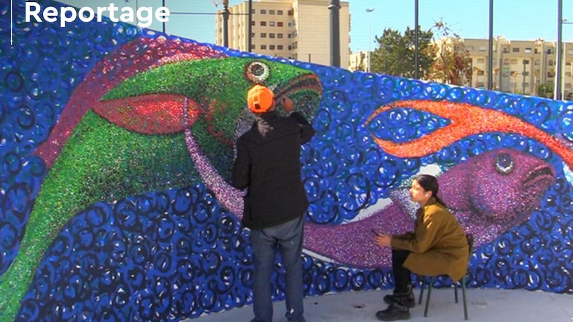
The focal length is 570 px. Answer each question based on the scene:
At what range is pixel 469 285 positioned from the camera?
4929mm

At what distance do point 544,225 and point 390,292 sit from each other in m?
1.39

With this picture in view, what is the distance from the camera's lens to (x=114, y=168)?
360 centimetres

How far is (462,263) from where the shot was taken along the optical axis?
4.08m

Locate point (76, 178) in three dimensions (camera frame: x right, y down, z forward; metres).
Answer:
(-1.24, 0.11, 3.40)

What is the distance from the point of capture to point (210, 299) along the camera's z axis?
4.26 meters

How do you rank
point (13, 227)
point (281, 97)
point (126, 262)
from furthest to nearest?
point (281, 97) > point (126, 262) > point (13, 227)

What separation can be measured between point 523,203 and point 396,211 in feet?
3.48

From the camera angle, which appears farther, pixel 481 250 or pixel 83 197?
pixel 481 250

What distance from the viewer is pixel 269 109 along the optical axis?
3.87m

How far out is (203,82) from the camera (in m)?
4.09

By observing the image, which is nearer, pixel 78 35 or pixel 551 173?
pixel 78 35

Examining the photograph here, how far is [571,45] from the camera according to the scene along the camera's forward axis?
3464 centimetres

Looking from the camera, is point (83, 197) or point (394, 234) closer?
point (83, 197)

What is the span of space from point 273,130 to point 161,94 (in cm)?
79

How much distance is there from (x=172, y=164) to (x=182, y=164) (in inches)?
3.3

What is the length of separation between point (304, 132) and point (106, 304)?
5.70ft

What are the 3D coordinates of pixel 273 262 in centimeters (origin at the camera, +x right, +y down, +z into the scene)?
(-9, 72, 410)

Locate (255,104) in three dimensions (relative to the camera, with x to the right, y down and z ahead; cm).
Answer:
(-21, -37, 383)

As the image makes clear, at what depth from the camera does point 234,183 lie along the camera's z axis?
3848mm

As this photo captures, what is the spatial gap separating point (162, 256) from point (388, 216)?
193cm

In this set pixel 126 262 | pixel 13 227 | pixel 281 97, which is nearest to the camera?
pixel 13 227

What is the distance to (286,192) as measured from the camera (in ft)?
12.7
